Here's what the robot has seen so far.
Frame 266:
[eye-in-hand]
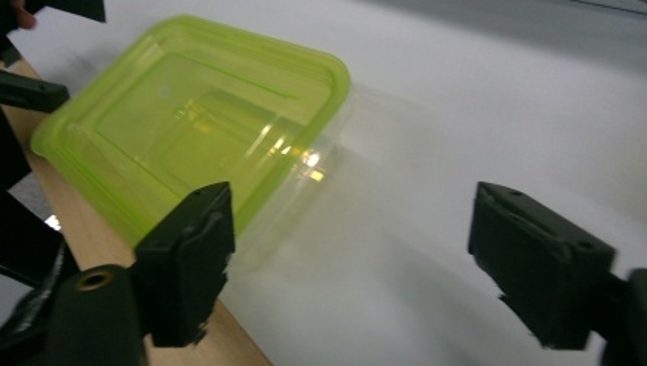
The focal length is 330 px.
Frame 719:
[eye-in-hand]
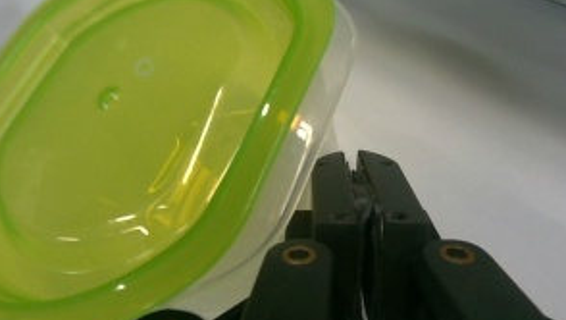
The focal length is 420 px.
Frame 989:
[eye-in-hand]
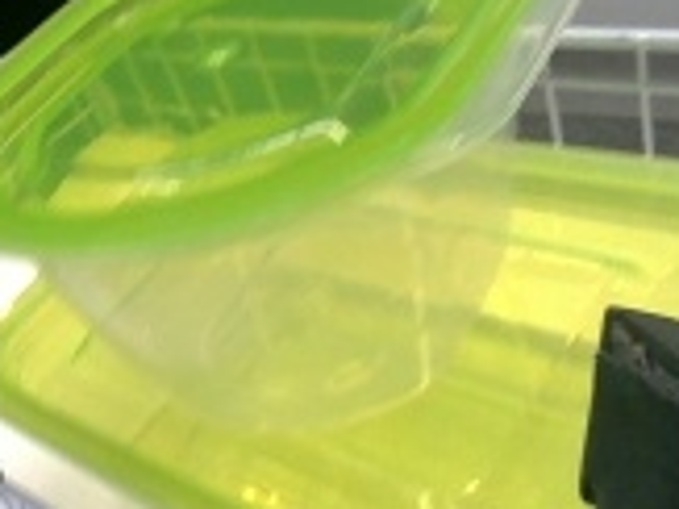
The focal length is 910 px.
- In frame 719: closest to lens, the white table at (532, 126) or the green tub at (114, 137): the white table
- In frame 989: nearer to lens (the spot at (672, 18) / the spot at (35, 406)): the spot at (35, 406)
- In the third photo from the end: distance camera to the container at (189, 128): 8.8 in
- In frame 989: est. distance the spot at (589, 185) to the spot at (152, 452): 4.1 in
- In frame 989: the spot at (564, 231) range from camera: 7.7 in
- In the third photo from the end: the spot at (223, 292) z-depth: 6.5 in
